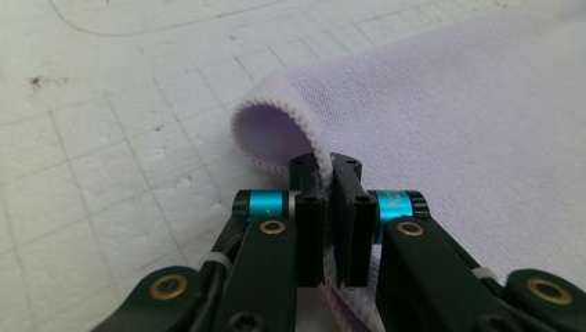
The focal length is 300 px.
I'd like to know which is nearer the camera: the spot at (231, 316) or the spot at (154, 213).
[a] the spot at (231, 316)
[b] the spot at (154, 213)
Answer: a
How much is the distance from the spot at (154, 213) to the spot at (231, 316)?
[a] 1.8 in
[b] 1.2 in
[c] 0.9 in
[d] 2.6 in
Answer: d
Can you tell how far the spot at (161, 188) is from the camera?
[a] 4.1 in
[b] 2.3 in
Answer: a
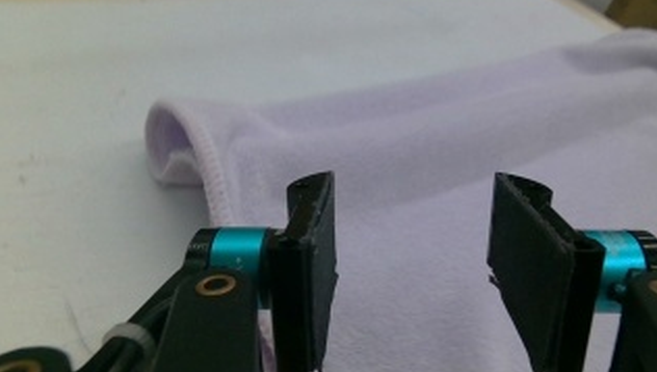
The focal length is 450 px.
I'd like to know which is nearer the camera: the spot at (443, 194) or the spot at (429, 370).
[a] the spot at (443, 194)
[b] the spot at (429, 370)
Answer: b
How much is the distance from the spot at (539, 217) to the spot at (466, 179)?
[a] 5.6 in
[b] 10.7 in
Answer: a
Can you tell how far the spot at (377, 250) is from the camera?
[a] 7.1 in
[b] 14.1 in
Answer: a
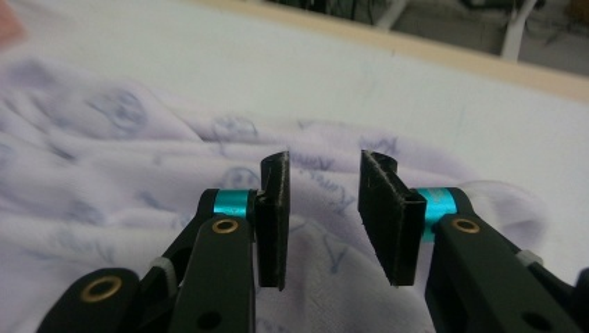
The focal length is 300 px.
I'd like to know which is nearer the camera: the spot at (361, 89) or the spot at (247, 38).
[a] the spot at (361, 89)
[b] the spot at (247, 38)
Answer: a
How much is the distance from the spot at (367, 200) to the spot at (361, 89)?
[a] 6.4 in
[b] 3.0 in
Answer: a
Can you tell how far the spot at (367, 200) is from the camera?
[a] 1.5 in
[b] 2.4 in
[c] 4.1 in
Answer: c
